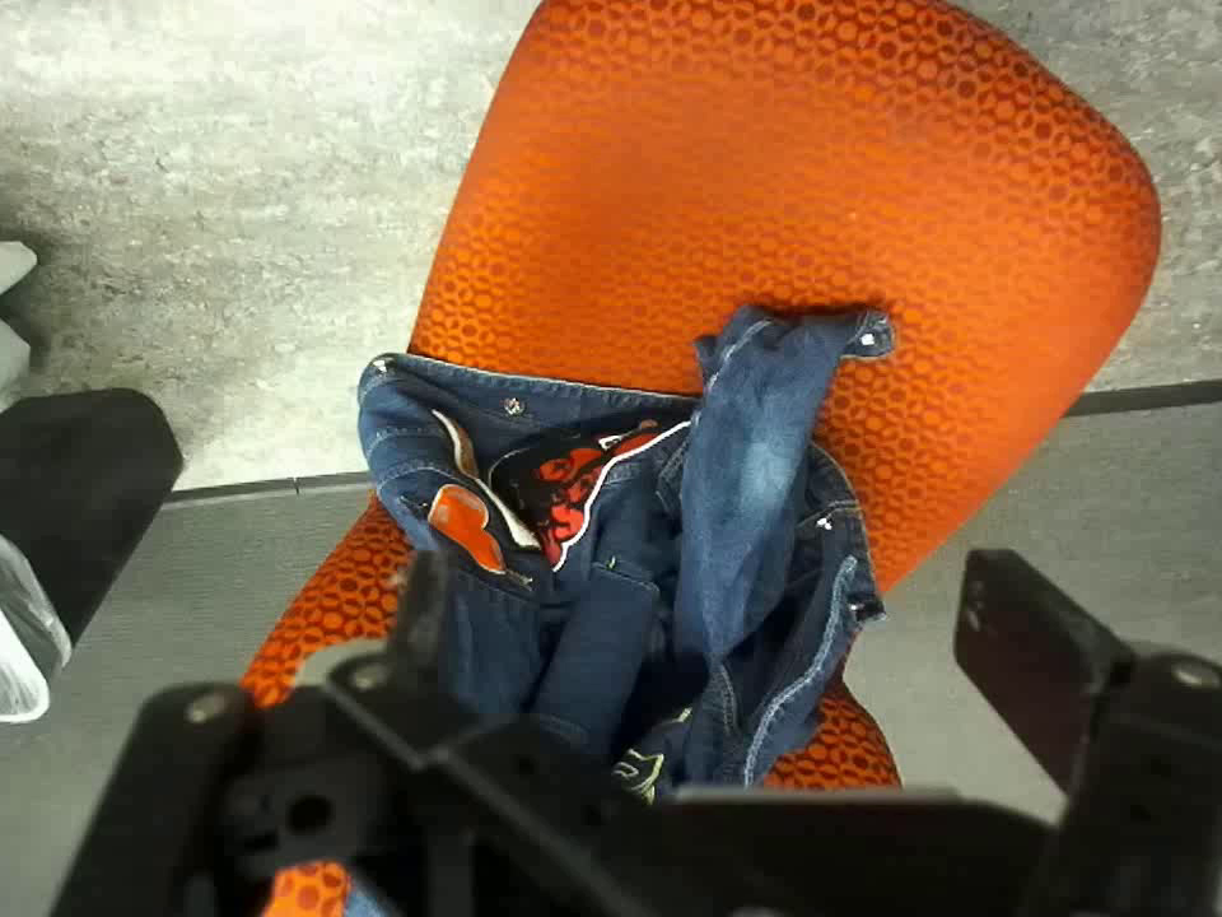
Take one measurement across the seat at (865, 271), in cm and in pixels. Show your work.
Physical size ≈ 49.7 cm
Endpoints: (500, 85), (1085, 383)
Size in pixels = √((1085 − 500)² + (383 − 85)²) = 657 px
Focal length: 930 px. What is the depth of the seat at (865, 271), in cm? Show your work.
Distance = focal length × physical size ÷ size in pixels = 930 × 49.7 ÷ 657 = 70.4 cm
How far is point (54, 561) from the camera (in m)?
1.299
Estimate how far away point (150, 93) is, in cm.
130.7
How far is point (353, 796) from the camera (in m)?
0.116
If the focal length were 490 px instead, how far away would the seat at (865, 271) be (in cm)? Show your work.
Distance = focal length × physical size ÷ size in pixels = 490 × 49.7 ÷ 657 = 37.1 cm
